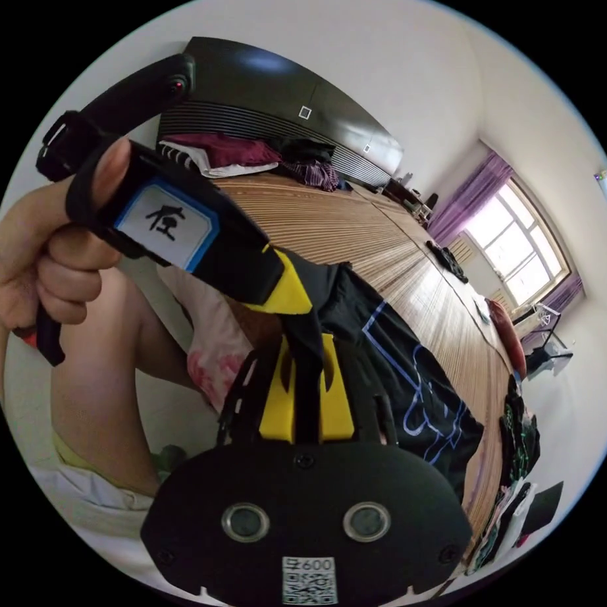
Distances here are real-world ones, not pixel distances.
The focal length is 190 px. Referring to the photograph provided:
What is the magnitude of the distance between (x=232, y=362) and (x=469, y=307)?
1507 millimetres

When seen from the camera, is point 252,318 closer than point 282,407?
No

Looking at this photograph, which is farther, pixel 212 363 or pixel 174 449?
pixel 174 449

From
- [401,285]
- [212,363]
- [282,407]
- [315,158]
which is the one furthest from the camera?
[315,158]

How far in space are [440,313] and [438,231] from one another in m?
4.55

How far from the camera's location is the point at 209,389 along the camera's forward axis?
0.31m

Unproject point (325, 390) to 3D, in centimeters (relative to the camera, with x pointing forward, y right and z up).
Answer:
(7.3, 0.9, -3.7)

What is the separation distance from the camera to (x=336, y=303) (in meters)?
0.39

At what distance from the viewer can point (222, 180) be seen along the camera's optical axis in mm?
530

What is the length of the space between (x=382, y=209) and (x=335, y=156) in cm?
64.8

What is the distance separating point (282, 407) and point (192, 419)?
2.876ft

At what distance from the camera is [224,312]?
0.30 meters

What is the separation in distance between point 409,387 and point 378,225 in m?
0.88

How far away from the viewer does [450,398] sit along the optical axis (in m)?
0.39

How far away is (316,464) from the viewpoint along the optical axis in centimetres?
4.1

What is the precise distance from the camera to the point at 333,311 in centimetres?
36.8

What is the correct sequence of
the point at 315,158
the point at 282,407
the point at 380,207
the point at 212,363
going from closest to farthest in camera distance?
the point at 282,407 → the point at 212,363 → the point at 315,158 → the point at 380,207

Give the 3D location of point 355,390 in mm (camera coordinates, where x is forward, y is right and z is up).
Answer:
(72, 23, -37)

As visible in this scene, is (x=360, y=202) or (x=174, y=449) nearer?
(x=174, y=449)

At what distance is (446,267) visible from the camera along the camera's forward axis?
1.23 m

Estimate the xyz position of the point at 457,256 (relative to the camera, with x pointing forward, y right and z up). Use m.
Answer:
(3.616, 3.857, 1.222)

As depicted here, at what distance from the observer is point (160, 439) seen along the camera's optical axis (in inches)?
20.25

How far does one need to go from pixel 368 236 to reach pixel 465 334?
0.71m
